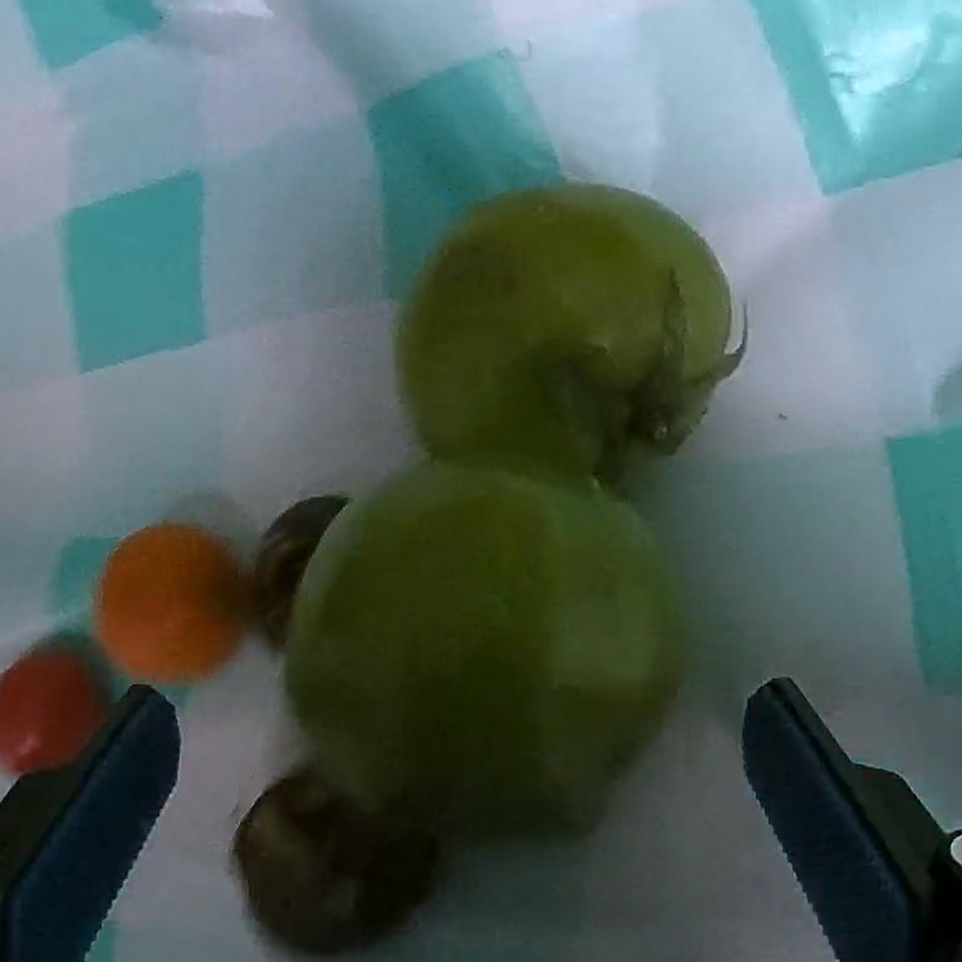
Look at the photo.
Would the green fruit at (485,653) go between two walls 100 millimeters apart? yes
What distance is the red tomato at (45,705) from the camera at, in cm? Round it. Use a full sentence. From where the picture was taken, the red tomato at (45,705) is about 18 centimeters away.
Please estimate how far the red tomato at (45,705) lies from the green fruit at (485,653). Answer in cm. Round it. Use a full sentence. A straight line from the red tomato at (45,705) to the green fruit at (485,653) would be 15 centimeters long.
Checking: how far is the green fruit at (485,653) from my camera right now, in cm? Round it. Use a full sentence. Looking through the camera, the green fruit at (485,653) is about 9 centimeters away.
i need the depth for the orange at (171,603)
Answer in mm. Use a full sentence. Seen from the camera, the orange at (171,603) lies at a depth of 171 millimeters.
